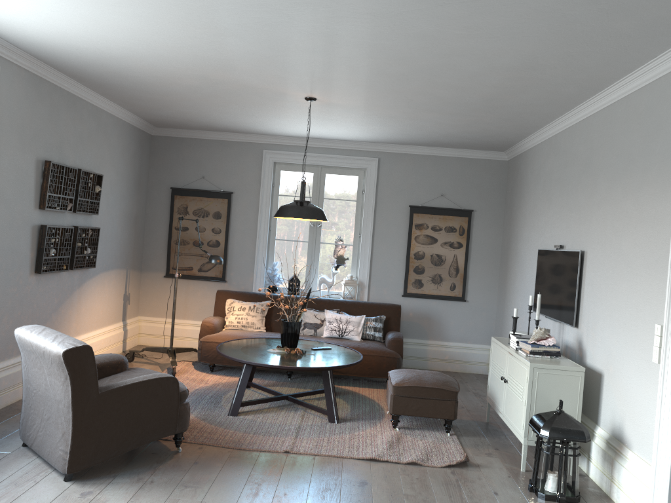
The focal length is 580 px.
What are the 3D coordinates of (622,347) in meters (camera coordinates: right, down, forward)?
(1.87, 0.65, 3.78)

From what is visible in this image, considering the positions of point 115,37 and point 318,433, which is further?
point 318,433

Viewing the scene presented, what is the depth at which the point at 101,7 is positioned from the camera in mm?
3361

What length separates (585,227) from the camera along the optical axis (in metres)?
4.56

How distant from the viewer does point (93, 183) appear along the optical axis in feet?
18.7

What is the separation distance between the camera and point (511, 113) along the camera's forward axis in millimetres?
5129

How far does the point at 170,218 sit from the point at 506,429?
4.65 metres

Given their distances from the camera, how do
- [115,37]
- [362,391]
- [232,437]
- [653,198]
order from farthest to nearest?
[362,391]
[232,437]
[115,37]
[653,198]

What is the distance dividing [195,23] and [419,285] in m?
4.52

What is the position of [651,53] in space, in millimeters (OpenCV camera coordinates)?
(1851, -1141, 3409)

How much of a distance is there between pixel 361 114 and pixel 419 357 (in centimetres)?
317

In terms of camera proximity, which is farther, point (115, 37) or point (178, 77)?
point (178, 77)

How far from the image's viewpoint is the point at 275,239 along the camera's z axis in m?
7.32

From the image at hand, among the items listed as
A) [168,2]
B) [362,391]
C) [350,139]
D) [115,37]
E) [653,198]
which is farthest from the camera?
[350,139]

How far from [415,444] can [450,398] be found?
1.58ft

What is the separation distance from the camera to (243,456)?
3908 mm

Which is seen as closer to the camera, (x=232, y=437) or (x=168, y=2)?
(x=168, y=2)

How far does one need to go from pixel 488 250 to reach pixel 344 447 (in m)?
3.77

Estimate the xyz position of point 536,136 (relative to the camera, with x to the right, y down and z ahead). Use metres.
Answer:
(2.04, -1.13, 5.88)

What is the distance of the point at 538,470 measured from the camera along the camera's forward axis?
3682mm

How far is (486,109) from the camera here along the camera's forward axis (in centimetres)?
504

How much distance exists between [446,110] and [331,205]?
245 centimetres

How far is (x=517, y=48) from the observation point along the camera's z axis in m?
3.51
